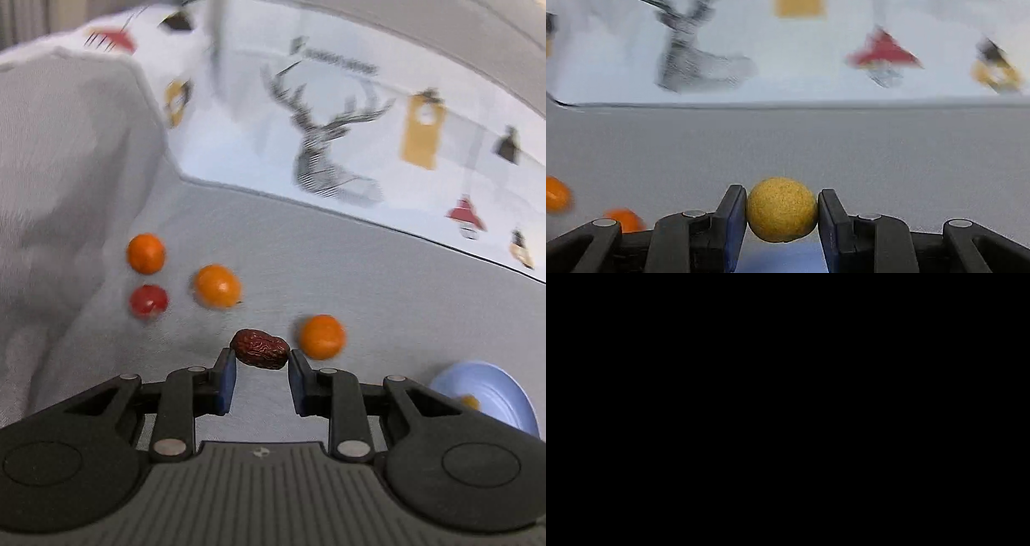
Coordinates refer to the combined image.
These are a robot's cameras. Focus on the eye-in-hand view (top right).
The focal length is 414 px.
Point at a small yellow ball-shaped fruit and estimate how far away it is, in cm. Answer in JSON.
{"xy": [782, 210], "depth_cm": 13.4}
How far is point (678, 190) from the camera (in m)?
0.377
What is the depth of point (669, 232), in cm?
9.1
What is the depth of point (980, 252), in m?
0.080
